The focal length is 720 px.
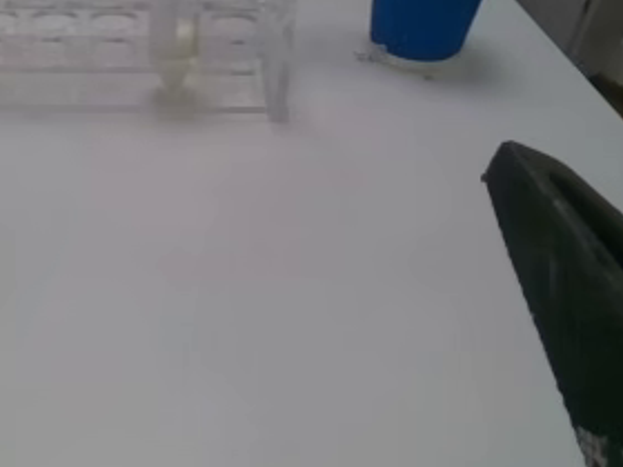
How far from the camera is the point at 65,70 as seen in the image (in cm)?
40.4

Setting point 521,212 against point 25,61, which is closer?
point 521,212

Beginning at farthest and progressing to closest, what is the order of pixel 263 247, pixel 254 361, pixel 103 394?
pixel 263 247
pixel 254 361
pixel 103 394

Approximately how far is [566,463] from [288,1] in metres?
0.244

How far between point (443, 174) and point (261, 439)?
18.9cm

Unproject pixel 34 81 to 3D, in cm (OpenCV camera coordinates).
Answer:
(-16.3, -9.0, 40.1)

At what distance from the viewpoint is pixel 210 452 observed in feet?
0.852

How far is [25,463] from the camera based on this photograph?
24.3 centimetres

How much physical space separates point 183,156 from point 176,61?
55mm

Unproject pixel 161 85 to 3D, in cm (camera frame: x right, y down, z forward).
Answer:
(-8.9, -8.8, 41.6)

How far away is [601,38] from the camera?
176.8 centimetres

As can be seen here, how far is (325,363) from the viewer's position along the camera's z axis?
29.7 centimetres

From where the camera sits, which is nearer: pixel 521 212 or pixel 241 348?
pixel 521 212

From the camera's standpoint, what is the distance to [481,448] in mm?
282

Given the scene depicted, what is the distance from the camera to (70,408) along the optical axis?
0.261 meters

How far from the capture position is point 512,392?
0.302 m

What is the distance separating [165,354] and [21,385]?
58mm

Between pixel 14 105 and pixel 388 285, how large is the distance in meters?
0.230

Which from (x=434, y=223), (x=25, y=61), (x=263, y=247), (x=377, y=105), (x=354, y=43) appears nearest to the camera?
(x=263, y=247)

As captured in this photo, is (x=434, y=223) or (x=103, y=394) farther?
(x=434, y=223)

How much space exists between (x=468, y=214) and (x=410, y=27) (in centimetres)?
14.2

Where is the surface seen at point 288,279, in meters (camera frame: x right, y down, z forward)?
(-0.012, 0.020, 0.326)

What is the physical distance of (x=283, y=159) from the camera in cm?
39.0
